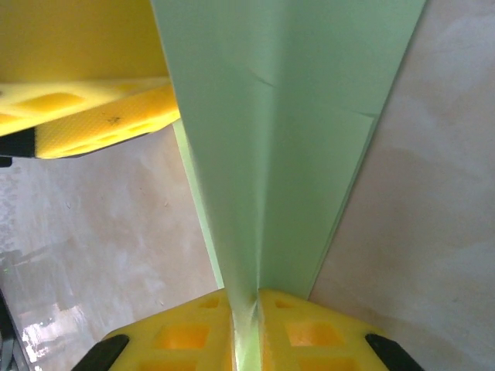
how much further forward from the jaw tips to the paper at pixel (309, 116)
Approximately 13 millimeters
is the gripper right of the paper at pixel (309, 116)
No
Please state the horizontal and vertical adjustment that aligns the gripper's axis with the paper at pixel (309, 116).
Right: 16 millimeters / up: 55 millimeters
